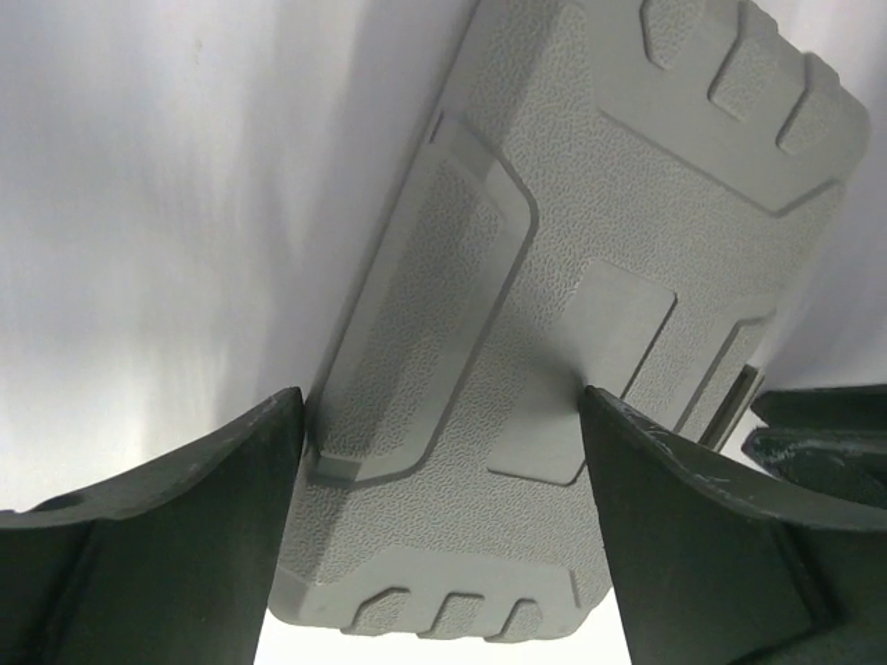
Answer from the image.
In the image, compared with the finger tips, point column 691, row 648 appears lower.
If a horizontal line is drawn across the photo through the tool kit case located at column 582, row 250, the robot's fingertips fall below it.
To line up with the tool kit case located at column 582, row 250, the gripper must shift right.
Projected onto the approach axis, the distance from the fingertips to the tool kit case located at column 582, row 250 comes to 22 mm.
